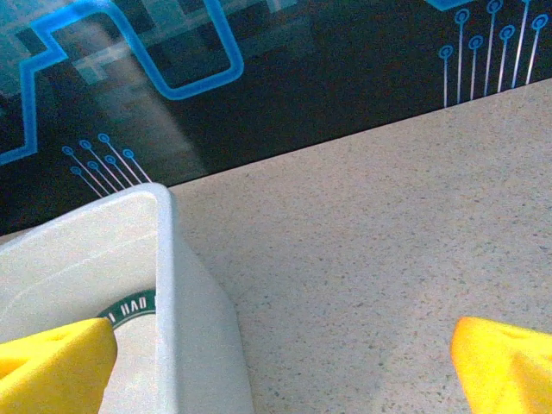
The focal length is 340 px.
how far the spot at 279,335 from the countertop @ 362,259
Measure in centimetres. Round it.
13 centimetres
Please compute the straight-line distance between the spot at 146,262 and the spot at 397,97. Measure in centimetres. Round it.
Approximately 40 centimetres.
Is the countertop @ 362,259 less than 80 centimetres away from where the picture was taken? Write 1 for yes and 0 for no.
1
